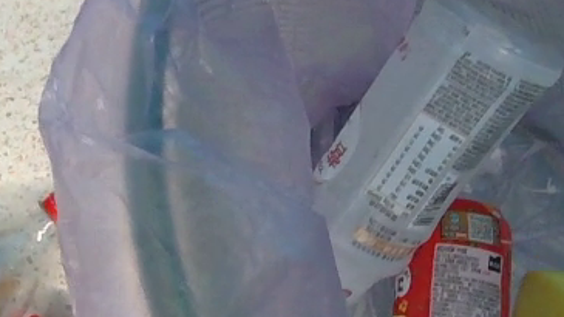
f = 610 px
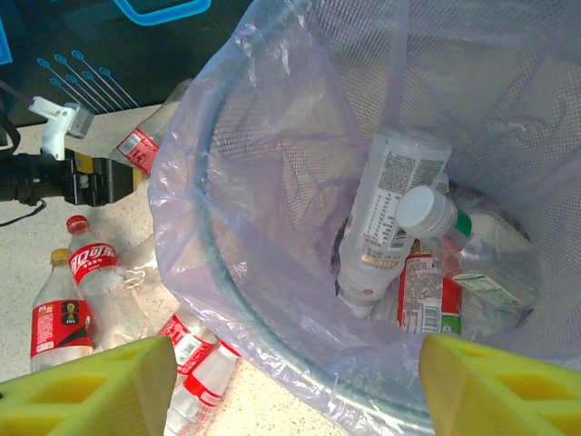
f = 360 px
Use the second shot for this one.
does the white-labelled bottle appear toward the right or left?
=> left
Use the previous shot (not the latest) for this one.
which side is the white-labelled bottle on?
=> right
